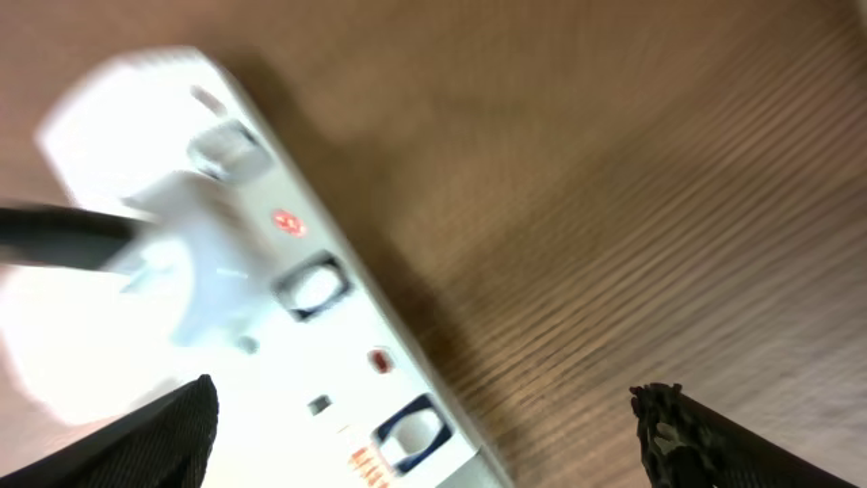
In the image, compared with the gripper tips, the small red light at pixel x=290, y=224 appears higher.
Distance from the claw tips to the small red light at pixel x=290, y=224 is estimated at 7.9 cm.
